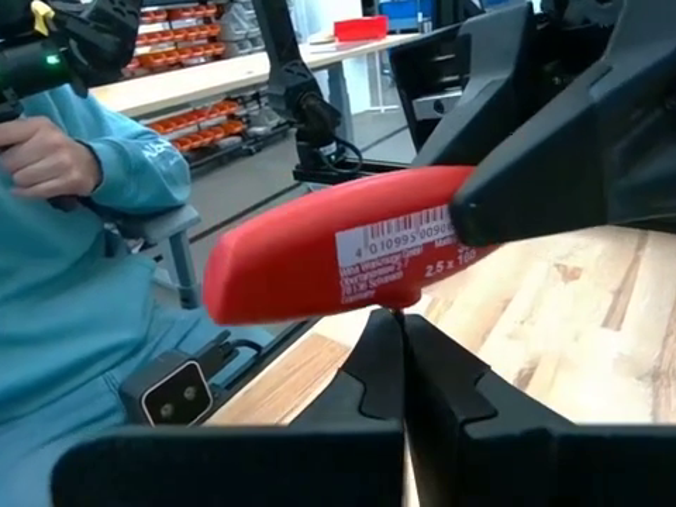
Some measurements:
I want to know how far the spot at column 376, row 264 is from the red handle at column 328, row 261.
0.010 m
I want to know how far the spot at column 202, row 171 is from the thin shaft at column 397, row 316.
3.739 m
I want to know how far the spot at column 342, row 335 is from the spot at column 293, row 111.
0.396 m
